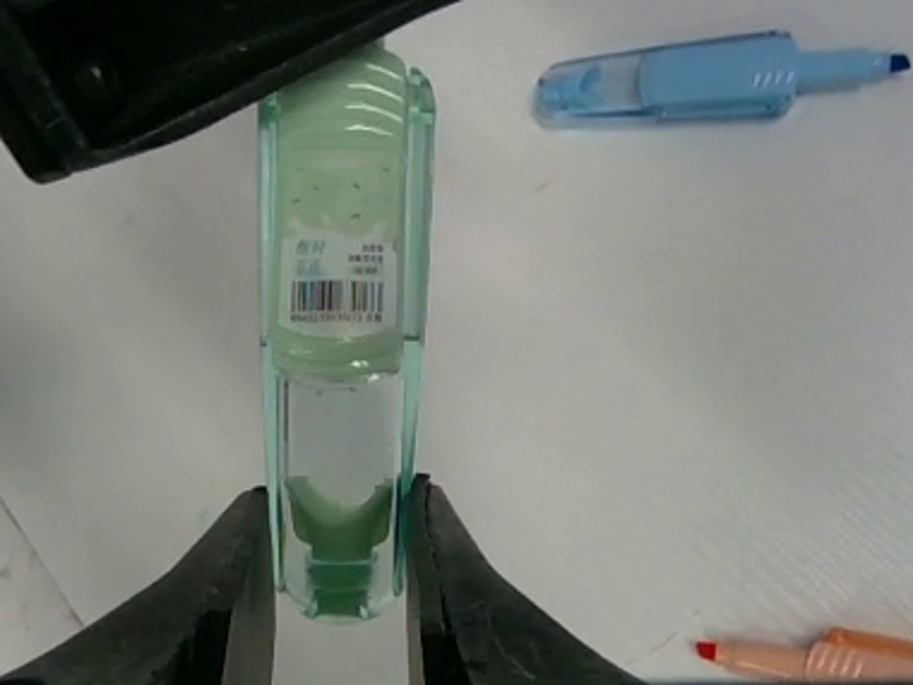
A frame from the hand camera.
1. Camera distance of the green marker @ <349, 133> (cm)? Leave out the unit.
13.5
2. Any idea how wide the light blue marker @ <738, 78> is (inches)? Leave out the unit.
1.0
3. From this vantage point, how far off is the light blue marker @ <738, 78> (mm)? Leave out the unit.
297
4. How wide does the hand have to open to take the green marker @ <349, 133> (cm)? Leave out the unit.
2.4
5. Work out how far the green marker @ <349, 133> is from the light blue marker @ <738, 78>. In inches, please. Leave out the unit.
8.3
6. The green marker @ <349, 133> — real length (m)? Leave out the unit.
0.083
